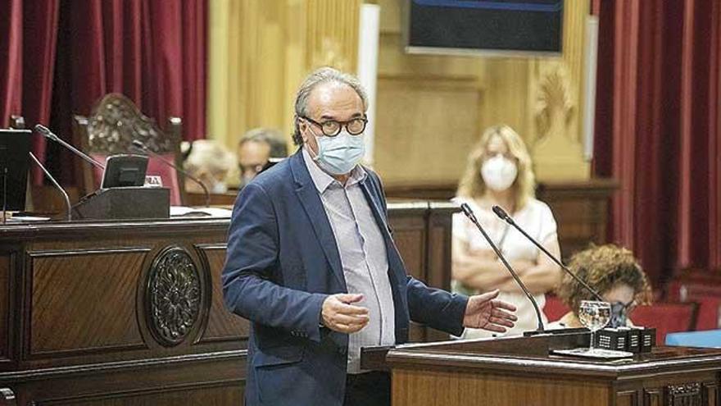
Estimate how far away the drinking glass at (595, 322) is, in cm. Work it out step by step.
Opposite edges: (596, 300), (591, 352)
True span parallel to the image plane ~ 13.6 cm
Apparent span = sqrt((596 - 591)**2 + (352 - 300)**2) = 52 px
Focal length ~ 3500 px
Depth = focal length * true span / apparent span = 3500 * 13.6 / 52 = 915.4 cm
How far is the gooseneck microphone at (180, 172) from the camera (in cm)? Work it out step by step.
Opposite edges: (134, 139), (210, 202)
True span parallel to the image plane ~ 37.7 cm
Apparent span = sqrt((210 - 134)**2 + (202 - 139)**2) = 99 px
Depth = focal length * true span / apparent span = 3500 * 37.7 / 99 = 1332.8 cm
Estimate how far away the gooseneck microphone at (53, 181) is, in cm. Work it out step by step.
Opposite edges: (31, 152), (71, 220)
True span parallel to the image plane ~ 25.3 cm
Apparent span = sqrt((71 - 31)**2 + (220 - 152)**2) = 79 px
Depth = focal length * true span / apparent span = 3500 * 25.3 / 79 = 1120.9 cm
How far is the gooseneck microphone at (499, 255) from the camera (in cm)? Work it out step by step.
Opposite edges: (464, 202), (544, 328)
True span parallel to the image plane ~ 41.4 cm
Apparent span = sqrt((544 - 464)**2 + (328 - 202)**2) = 149 px
Depth = focal length * true span / apparent span = 3500 * 41.4 / 149 = 972.5 cm
